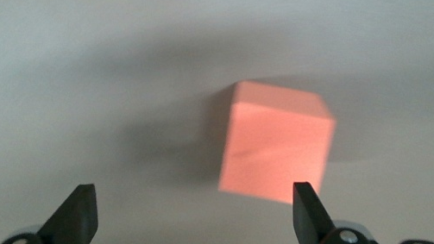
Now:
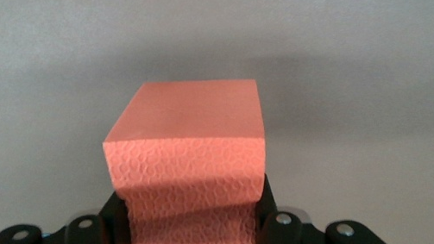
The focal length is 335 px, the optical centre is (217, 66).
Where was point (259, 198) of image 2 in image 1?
on the gripper
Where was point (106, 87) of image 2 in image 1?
out of view
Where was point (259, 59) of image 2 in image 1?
[71, 135]
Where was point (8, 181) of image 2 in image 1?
out of view
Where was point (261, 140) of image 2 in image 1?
moved
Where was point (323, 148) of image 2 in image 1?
[134, 210]
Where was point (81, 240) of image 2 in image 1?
on the gripper
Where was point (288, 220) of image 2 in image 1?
on the gripper
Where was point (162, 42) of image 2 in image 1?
out of view
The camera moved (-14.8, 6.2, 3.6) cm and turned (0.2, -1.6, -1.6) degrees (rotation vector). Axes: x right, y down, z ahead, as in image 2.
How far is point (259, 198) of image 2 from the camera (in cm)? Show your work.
Same point in image 1: it moves with the camera, so can't triangulate
Depth by eye ≈ 12.9 cm
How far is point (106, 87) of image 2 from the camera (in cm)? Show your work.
Same point in image 1: out of view, so can't triangulate
Depth by eye ≈ 26.8 cm
